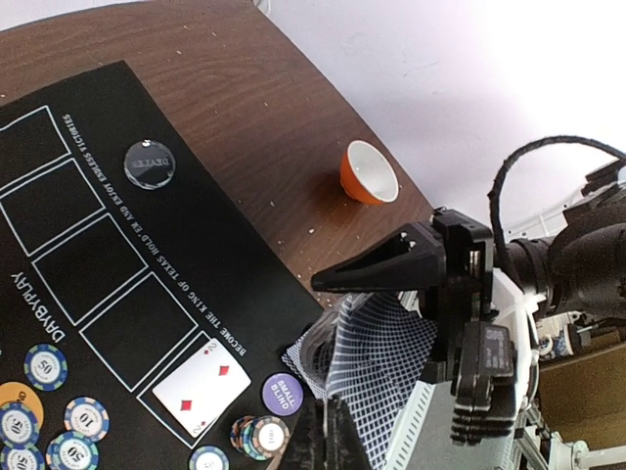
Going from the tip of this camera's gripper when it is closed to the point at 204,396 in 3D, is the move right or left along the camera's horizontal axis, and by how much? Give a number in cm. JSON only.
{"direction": "left", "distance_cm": 11.3}

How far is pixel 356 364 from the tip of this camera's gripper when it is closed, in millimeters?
53

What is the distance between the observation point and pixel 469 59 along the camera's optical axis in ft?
1.89

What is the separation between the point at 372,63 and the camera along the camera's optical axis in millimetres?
678

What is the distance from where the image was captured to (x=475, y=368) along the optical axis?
106mm

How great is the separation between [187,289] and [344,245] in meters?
0.25

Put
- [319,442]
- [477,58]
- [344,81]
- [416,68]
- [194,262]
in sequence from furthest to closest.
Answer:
1. [344,81]
2. [416,68]
3. [477,58]
4. [194,262]
5. [319,442]

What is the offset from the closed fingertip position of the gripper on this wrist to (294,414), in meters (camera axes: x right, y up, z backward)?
(-0.031, -0.131, -0.230)

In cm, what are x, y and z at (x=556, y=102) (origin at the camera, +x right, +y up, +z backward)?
(49.8, 30.3, -53.6)

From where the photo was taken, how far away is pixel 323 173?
53.3 centimetres

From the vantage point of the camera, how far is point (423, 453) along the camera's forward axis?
41.8cm

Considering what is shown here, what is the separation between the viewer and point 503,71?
1.833ft

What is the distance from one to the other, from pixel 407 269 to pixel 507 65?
64.5cm

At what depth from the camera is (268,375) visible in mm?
329

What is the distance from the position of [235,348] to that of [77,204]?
0.22 metres

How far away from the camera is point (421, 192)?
751mm

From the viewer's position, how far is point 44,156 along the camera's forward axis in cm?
24.8

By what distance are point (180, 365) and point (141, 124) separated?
27.9cm

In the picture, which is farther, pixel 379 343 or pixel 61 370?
pixel 61 370

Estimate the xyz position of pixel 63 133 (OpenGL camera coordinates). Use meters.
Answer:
(-0.282, 0.121, -0.268)

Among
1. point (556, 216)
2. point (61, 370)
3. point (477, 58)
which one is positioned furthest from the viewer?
point (477, 58)

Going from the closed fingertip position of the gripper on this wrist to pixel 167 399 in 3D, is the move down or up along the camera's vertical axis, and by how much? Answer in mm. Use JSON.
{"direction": "down", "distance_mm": 89}

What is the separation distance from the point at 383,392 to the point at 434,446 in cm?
42.1

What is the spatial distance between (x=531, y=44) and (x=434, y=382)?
689 millimetres

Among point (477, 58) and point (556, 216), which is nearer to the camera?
point (556, 216)

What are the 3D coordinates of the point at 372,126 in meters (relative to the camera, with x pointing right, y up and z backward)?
(0.121, 0.287, -0.762)

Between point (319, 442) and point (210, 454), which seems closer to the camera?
point (319, 442)
